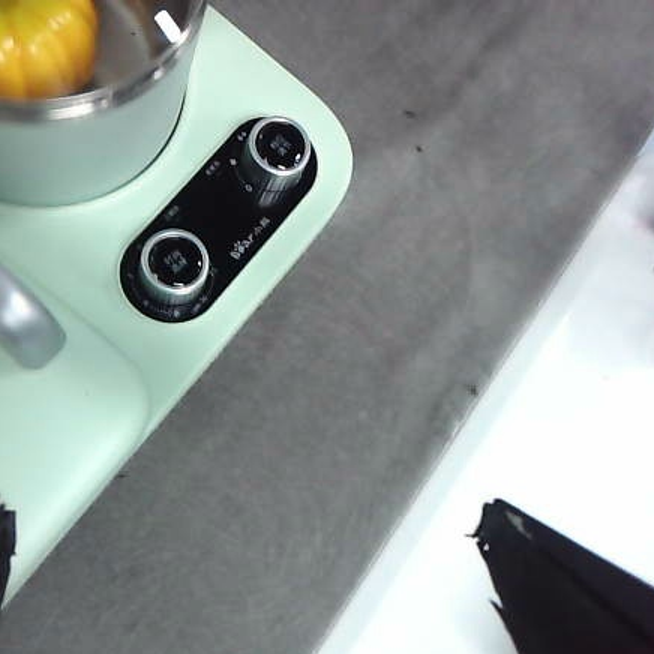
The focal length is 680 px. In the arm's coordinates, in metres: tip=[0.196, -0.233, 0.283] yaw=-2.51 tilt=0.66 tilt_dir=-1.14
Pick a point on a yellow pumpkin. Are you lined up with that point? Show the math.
Yellow pumpkin: pixel (0, 48)
Spot straight below the gripper: (179, 547)
Offset right in the picture ≈ -0.085 m
Offset up in the picture ≈ 0.197 m
Picture right, in the arm's axes = (cos(yaw), sin(yaw)) = (cos(-2.51), sin(-2.51)) = (-0.807, -0.590)
Picture up, in the arm's axes = (-sin(yaw), cos(yaw)) = (0.590, -0.807)
Move = offset right × picture right + offset up × picture up = -0.085 × (-0.807, -0.590) + 0.197 × (0.590, -0.807) = (0.185, -0.109) m
Target = tip + move = (0.196, -0.233) + (0.185, -0.109) = (0.381, -0.342) m
Length of the move = √(0.185² + (-0.109)²) = 0.215 m
Lined up (within 0.02 m)? 0.215 ≥ 0.02, so no
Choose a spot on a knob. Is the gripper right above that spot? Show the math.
Knob: pixel (173, 263)
Spot straight below the gripper: (179, 547)
Offset right in the picture ≈ -0.010 m
Offset up in the picture ≈ 0.130 m
Picture right, in the arm's axes = (cos(yaw), sin(yaw)) = (cos(-2.51), sin(-2.51)) = (-0.807, -0.590)
Picture up, in the arm's axes = (-sin(yaw), cos(yaw)) = (0.590, -0.807)
Move = offset right × picture right + offset up × picture up = -0.010 × (-0.807, -0.590) + 0.130 × (0.590, -0.807) = (0.085, -0.099) m
Target = tip + move = (0.196, -0.233) + (0.085, -0.099) = (0.281, -0.332) m
Length of the move = √(0.085² + (-0.099)²) = 0.130 m
Lined up (within 0.02 m)? 0.130 ≥ 0.02, so no
